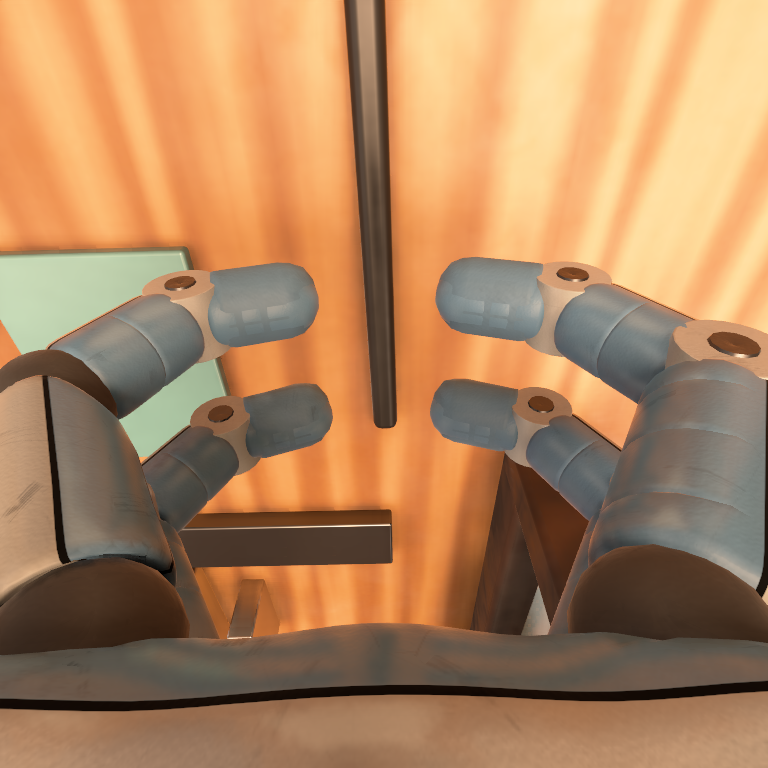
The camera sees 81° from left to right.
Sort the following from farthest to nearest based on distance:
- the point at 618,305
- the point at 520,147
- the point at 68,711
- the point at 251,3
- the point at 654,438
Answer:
the point at 520,147 → the point at 251,3 → the point at 618,305 → the point at 654,438 → the point at 68,711

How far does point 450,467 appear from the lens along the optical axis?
0.298 metres

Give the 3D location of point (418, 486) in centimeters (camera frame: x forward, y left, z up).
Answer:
(30.9, -2.4, -7.0)

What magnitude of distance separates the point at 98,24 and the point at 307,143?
0.079 m

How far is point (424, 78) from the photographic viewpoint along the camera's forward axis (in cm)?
16.8

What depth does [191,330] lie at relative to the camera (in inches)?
3.71

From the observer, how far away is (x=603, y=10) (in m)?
0.157

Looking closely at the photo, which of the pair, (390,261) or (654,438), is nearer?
(654,438)

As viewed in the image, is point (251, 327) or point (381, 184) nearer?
point (251, 327)

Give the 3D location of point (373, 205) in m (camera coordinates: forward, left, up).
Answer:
(0.184, 0.004, 0.073)

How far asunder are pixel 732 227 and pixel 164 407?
29.8 centimetres

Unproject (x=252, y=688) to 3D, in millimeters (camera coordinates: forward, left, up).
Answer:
(32, 9, -22)

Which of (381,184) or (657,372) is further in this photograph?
(381,184)

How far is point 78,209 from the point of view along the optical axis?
7.71 inches

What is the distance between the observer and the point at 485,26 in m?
0.159

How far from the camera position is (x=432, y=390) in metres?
0.258

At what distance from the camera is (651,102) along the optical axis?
17.3cm

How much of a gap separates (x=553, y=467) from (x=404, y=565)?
0.950 feet

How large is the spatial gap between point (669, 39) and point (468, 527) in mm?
294

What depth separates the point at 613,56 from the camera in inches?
6.48

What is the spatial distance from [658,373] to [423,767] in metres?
0.070

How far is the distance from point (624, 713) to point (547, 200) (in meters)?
0.201

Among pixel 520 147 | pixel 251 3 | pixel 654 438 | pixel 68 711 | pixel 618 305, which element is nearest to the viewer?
pixel 68 711
